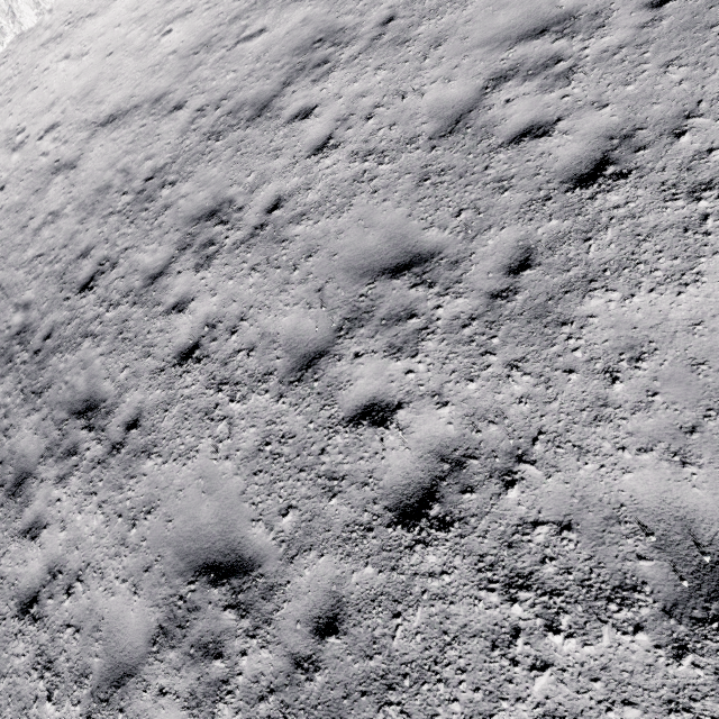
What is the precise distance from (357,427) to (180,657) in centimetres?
306

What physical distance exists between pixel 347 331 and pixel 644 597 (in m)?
3.59

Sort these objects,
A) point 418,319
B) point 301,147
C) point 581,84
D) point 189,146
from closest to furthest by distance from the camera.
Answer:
point 418,319, point 581,84, point 301,147, point 189,146

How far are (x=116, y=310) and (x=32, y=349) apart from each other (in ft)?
8.79

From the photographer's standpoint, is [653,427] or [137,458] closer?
[653,427]

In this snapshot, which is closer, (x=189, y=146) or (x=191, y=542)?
(x=191, y=542)

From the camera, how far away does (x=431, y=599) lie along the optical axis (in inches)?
122

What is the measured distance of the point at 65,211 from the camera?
940 centimetres

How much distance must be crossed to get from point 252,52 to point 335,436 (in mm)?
8945

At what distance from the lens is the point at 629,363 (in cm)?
322

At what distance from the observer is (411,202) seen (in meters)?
4.93

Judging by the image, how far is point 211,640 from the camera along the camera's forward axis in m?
3.75

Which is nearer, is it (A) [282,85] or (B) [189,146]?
(A) [282,85]

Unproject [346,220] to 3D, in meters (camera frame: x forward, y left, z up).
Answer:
(5.29, 0.19, 2.04)

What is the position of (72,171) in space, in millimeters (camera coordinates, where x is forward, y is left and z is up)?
(10086, 8053, 5279)

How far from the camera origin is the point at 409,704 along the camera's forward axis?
2.89m

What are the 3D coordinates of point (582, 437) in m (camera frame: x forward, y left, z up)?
(3.13, -1.94, -0.68)

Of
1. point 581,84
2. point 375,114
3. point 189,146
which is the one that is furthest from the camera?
point 189,146

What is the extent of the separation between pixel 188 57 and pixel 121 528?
434 inches

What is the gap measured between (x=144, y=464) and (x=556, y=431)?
5.26 metres

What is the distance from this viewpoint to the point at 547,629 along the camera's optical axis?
2758 mm

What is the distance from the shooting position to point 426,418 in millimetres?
3732

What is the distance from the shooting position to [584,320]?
3.48 meters
